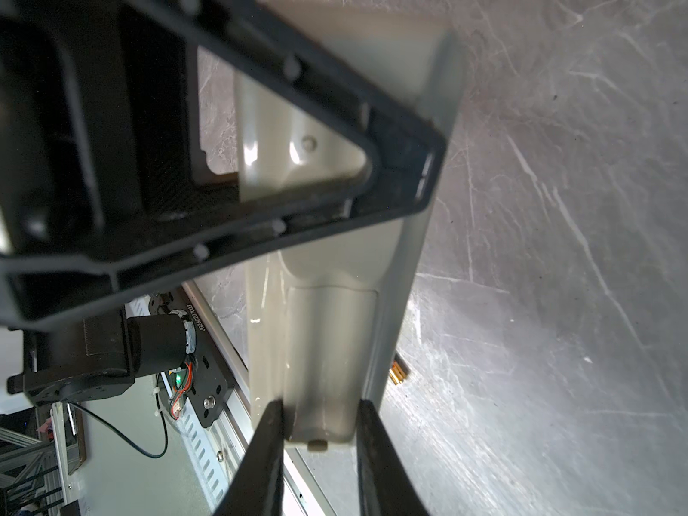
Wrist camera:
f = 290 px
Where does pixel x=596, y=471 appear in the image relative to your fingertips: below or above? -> Below
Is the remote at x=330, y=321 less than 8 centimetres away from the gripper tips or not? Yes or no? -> Yes
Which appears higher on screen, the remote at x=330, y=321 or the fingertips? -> The remote at x=330, y=321
